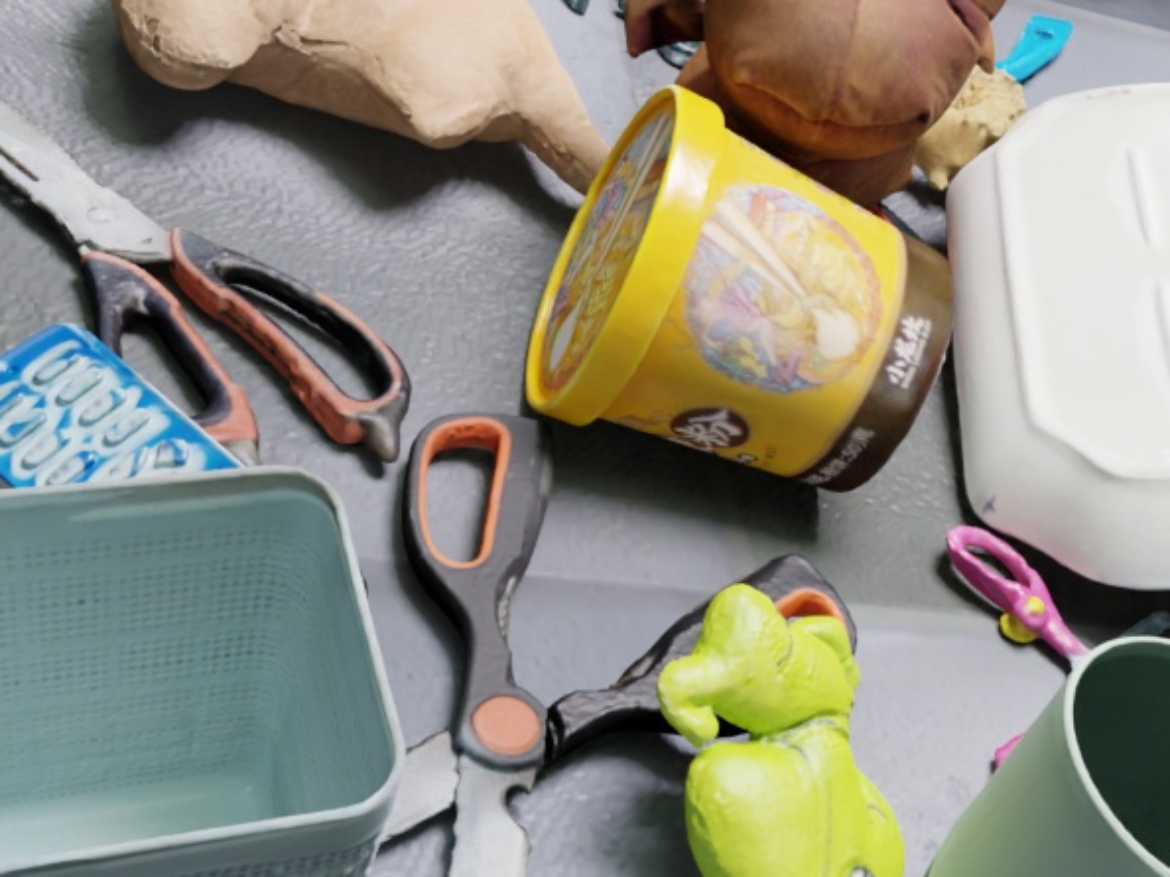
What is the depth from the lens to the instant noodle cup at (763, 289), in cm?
62.0
